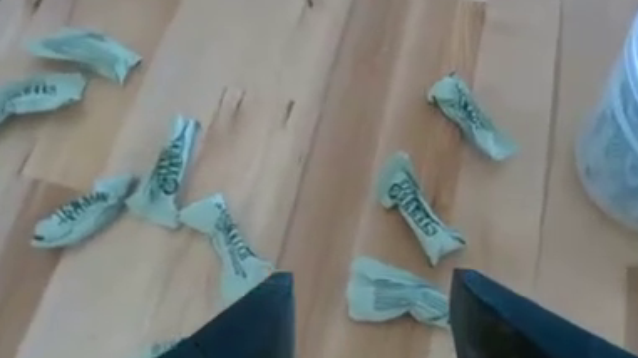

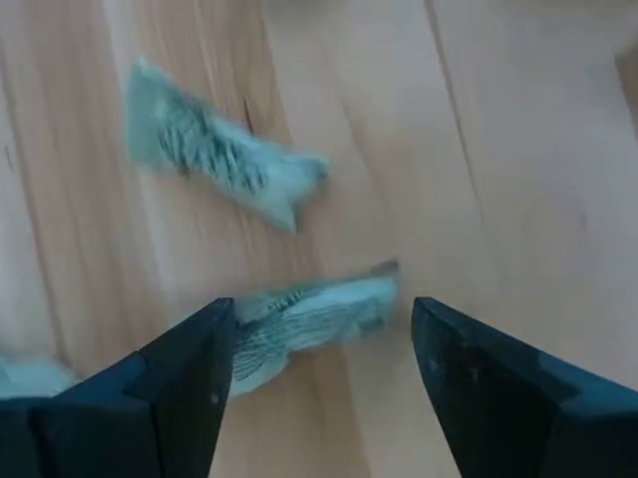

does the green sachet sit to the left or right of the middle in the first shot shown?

right

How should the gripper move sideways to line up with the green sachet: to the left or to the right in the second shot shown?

left

